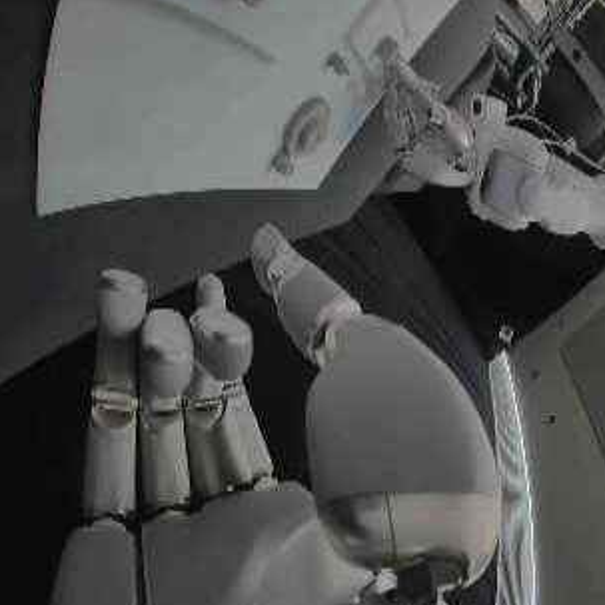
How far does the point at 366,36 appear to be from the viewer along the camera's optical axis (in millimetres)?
210

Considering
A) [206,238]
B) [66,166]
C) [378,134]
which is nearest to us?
[66,166]

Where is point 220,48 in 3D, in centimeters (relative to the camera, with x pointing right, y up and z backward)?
(-4.7, 12.7, -13.5)

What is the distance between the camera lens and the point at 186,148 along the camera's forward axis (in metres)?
0.175

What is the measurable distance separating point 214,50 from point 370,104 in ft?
0.847

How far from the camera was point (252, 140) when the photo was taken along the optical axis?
0.223 metres

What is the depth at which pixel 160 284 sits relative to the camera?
28.9 centimetres

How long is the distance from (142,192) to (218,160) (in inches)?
2.72

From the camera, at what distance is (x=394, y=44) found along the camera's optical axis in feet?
0.731

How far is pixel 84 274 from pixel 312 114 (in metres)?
0.239

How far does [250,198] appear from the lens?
0.324 meters

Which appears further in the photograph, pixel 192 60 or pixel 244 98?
pixel 244 98

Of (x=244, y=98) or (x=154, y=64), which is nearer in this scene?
(x=154, y=64)

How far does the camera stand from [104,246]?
0.183 meters

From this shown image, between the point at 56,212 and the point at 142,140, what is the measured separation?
7.0 centimetres

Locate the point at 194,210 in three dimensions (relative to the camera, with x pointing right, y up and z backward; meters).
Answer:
(-0.109, 0.077, -0.257)

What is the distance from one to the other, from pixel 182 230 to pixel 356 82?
9.06 inches

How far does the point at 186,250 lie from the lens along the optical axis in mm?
292

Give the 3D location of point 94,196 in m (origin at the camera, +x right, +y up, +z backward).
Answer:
(-0.131, 0.058, -0.136)

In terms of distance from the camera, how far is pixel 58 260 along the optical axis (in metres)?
0.147

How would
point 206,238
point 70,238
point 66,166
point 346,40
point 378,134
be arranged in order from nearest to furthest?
point 66,166 → point 70,238 → point 346,40 → point 206,238 → point 378,134

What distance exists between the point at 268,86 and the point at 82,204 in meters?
0.152

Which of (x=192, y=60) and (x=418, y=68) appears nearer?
(x=192, y=60)
